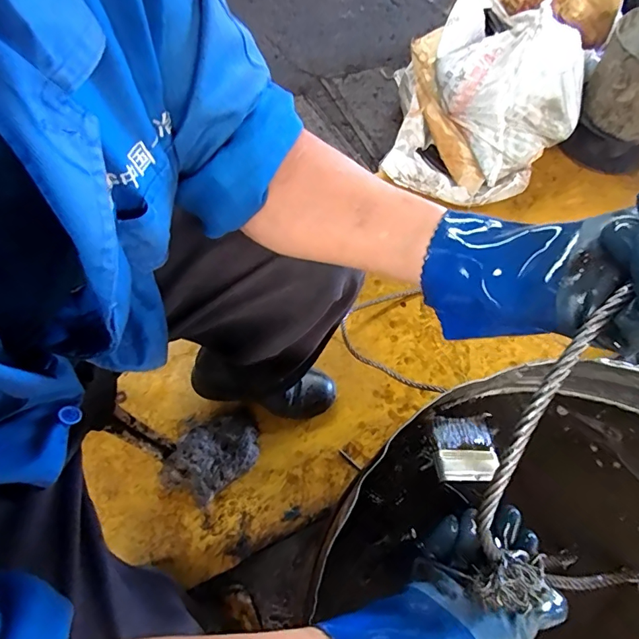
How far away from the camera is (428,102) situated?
1.11m

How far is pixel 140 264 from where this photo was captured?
323 mm

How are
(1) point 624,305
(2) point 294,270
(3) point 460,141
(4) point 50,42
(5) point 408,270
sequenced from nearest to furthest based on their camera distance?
(4) point 50,42 < (1) point 624,305 < (5) point 408,270 < (2) point 294,270 < (3) point 460,141

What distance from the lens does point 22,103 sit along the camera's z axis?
0.616ft

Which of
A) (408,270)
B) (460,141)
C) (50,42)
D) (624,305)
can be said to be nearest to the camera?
(50,42)

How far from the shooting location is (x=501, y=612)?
353 mm

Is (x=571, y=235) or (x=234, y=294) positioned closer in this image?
(x=571, y=235)

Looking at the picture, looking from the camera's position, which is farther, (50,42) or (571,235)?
(571,235)

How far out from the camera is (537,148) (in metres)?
1.13

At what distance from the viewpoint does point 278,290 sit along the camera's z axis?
442 millimetres

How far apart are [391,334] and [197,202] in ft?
2.22

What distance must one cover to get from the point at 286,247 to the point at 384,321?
638 millimetres

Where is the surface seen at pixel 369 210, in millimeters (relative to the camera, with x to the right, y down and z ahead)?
(39, -85, 347)

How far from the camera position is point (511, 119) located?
1086 mm

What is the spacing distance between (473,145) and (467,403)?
80.8 centimetres

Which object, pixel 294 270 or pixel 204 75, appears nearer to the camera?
pixel 204 75

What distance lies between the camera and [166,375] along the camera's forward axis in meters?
0.92

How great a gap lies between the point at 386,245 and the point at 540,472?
0.36 metres

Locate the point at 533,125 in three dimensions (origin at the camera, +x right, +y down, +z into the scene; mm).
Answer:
(529, -482, 1104)

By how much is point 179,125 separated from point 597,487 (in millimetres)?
566

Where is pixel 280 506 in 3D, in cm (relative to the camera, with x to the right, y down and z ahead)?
(-7.1, 33.8, 80.4)

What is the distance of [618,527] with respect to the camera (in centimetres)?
48.7

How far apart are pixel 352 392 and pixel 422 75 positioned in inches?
31.61
